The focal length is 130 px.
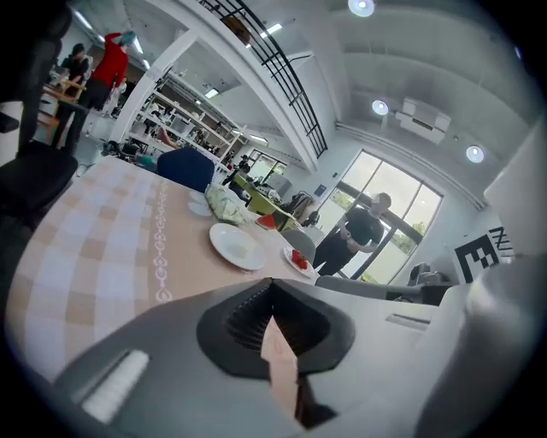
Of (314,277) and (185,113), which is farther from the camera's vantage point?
(185,113)

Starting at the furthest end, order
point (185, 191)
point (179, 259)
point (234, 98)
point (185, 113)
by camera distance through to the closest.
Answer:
point (234, 98) → point (185, 113) → point (185, 191) → point (179, 259)

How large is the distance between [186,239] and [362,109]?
5489 mm

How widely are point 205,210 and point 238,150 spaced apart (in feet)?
19.633

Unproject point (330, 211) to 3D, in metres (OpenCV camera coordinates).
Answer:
(1.898, -0.132, 4.178)

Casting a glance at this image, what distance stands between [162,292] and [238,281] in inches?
4.71

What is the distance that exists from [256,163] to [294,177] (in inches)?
73.81

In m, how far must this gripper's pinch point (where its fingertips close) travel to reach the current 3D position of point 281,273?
0.229

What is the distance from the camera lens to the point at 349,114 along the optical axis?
357.3 cm

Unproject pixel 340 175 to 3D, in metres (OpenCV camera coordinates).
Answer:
(2.360, -1.419, 4.214)

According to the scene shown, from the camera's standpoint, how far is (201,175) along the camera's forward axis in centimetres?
77.3

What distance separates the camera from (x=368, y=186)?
3.757 metres

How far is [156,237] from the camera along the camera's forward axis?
15.9 centimetres

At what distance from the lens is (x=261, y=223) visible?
1.742ft

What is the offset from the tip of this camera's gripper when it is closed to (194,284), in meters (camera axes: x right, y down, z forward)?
(-0.115, 0.039, 0.036)

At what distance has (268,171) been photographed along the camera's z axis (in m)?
5.484

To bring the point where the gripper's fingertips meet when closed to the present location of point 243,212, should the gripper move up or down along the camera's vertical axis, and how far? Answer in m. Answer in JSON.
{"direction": "up", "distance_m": 0.062}

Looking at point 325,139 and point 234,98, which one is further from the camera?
point 325,139

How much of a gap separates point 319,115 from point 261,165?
10.191ft

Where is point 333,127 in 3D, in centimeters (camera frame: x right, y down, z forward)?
(232.0, -345.7, 421.7)

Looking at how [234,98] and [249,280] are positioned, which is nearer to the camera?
[249,280]

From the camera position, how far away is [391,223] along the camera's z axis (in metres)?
3.193

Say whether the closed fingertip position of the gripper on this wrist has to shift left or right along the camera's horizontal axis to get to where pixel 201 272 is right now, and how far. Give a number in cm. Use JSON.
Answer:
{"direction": "left", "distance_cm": 11.7}

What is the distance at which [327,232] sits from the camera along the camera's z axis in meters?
4.071

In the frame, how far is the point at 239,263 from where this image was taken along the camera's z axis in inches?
9.52

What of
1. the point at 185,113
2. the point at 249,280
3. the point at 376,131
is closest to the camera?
the point at 249,280

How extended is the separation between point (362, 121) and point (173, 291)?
5888 mm
